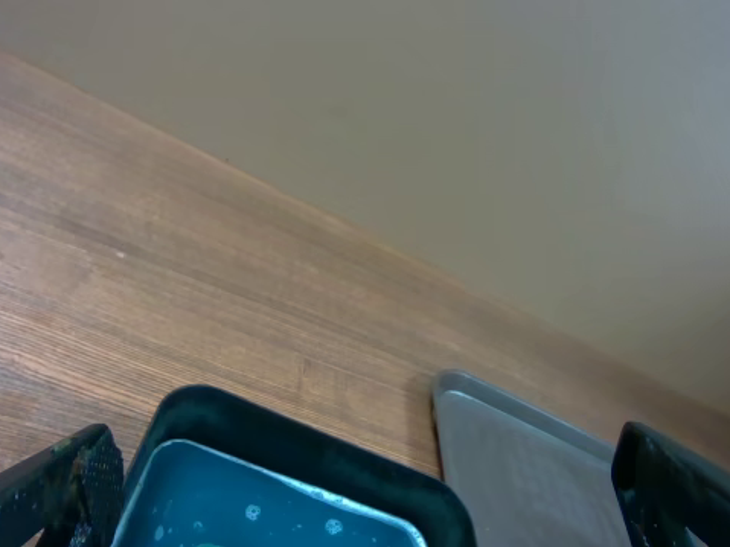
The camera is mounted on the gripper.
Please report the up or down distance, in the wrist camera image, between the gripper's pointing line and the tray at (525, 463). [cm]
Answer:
26.2 centimetres down
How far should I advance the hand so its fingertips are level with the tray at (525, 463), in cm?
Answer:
24.0 centimetres
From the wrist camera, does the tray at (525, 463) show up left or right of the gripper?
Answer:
Right
